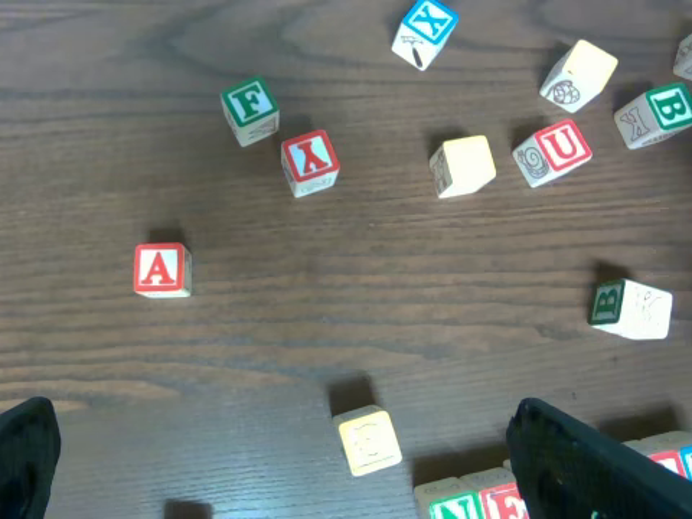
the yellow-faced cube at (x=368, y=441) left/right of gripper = Right.
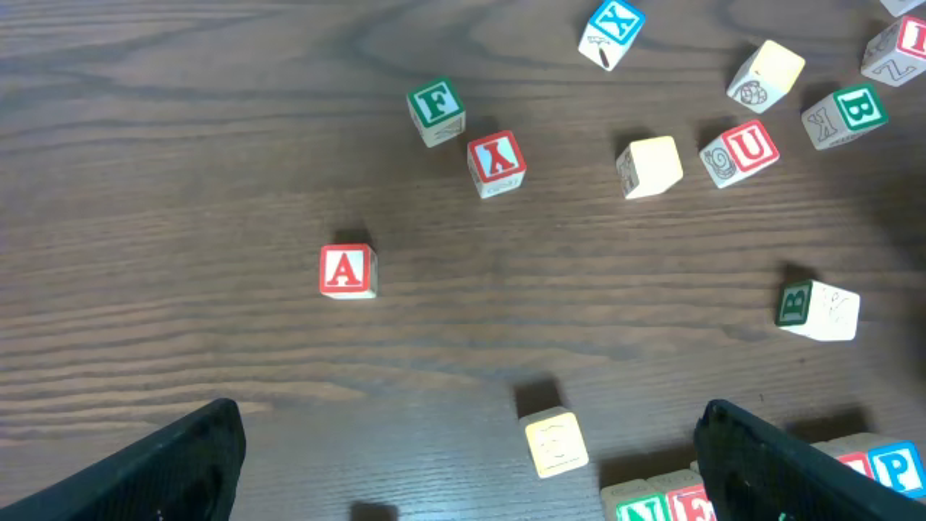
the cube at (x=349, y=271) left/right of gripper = Left.
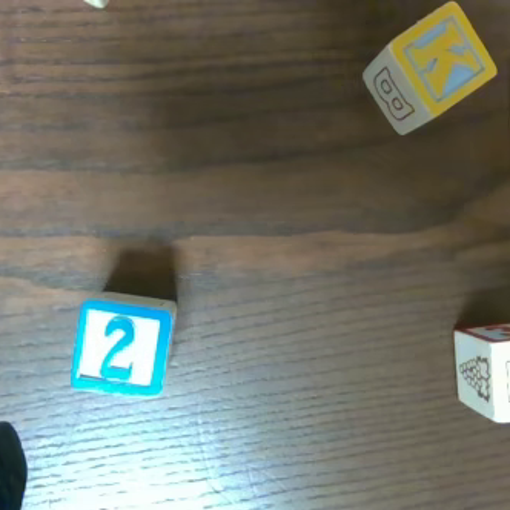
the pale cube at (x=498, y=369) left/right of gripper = Right.
